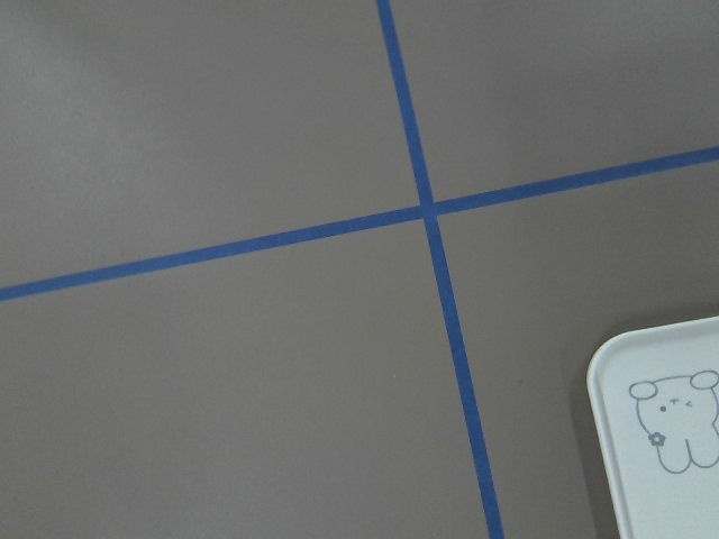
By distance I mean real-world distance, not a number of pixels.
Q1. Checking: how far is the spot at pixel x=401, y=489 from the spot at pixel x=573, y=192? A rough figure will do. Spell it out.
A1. Twenty-four centimetres.

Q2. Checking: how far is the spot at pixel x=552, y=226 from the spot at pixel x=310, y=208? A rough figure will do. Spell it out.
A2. Seventeen centimetres.

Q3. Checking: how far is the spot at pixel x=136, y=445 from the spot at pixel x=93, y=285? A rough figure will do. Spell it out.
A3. Twelve centimetres.

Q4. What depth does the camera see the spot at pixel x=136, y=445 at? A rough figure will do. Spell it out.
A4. Thirty-eight centimetres.

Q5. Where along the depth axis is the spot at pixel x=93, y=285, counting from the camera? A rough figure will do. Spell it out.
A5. Thirty-nine centimetres.

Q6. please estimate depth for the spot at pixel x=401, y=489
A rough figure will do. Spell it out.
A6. Thirty-six centimetres.

